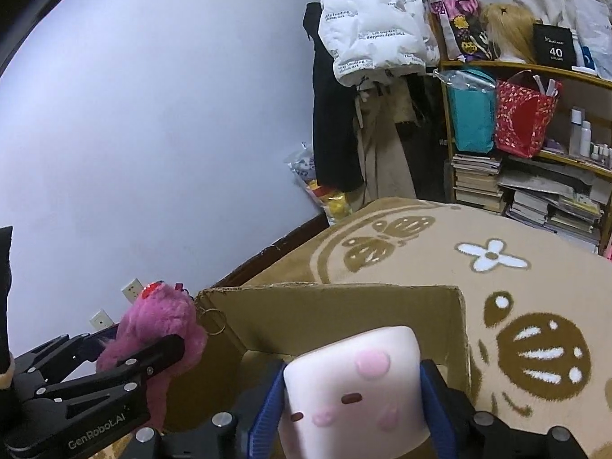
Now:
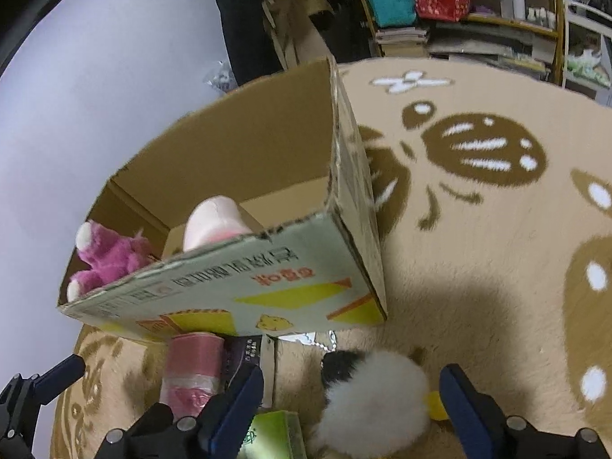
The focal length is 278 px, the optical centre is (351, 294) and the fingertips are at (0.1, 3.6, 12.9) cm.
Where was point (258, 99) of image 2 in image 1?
[385, 302]
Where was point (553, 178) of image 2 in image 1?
[591, 391]
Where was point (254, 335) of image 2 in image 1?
out of view
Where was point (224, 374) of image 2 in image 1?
out of view
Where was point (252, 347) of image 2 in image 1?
out of view
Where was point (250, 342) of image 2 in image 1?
out of view
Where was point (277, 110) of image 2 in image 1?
[397, 315]
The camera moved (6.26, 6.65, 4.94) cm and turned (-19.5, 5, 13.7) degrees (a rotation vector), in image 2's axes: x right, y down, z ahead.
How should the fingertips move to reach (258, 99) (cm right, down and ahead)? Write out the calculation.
Same point in image 1: (385, 302)
Lens distortion: too large to triangulate
Estimated depth ~ 14.9 cm
Right of the camera ~ -6.4 cm
Down from the camera ~ -13.4 cm
From the fingertips = (right, down, depth) - fingertips = (-6.4, -13.4, 14.9) - (0.1, 3.6, 12.9) = (-6.5, -17.0, 2.0) cm
Between the fingers? no
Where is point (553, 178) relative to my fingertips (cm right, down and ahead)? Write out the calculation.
Same point in image 1: (591, 391)
Lens distortion: too large to triangulate
Estimated depth ~ 17.2 cm
Right of the camera ~ 17.0 cm
Down from the camera ~ -9.7 cm
From the fingertips = (right, down, depth) - fingertips = (17.0, -9.7, 17.2) - (0.1, 3.6, 12.9) = (16.9, -13.3, 4.3) cm
Between the fingers? no
